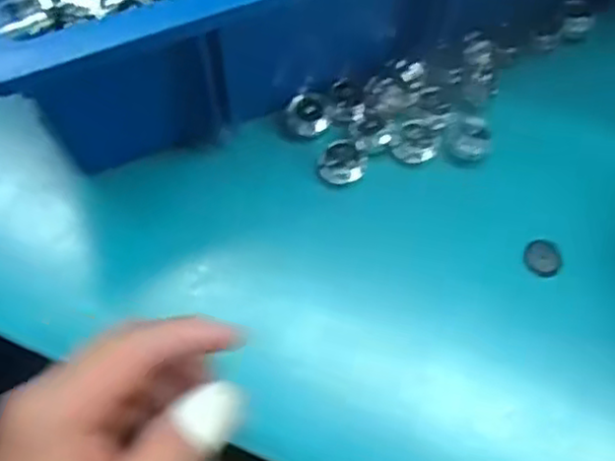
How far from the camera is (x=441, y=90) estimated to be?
1.360ft

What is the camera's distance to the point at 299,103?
40.1 centimetres

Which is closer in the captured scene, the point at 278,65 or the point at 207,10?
the point at 207,10

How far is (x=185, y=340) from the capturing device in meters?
0.266

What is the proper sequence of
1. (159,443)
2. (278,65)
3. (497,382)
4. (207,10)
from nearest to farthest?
(159,443) < (207,10) < (497,382) < (278,65)

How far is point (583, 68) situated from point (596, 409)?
0.711 ft

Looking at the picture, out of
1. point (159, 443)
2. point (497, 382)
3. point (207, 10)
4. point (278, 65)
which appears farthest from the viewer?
point (278, 65)

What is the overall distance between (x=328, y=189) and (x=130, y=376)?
0.173 metres

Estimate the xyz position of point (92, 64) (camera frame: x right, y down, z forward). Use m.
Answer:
(-0.092, -0.071, 0.308)

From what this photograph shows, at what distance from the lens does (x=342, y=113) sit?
40.9cm

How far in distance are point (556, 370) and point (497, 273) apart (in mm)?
59

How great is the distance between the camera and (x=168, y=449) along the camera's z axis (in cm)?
25.9

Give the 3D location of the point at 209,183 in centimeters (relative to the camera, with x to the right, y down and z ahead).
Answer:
(-5.6, -2.7, 41.0)

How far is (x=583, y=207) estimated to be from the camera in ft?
1.268

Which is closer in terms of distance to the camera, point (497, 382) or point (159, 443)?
point (159, 443)

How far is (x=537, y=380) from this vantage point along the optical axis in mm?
349

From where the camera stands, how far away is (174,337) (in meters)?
0.264

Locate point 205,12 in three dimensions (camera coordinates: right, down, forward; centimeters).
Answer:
(-4.5, -9.6, 31.2)

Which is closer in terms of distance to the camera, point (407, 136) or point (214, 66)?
point (214, 66)

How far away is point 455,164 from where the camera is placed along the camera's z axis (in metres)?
0.398

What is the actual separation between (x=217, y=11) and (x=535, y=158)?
0.657ft

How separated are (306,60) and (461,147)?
0.102 m

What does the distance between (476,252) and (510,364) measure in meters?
0.064
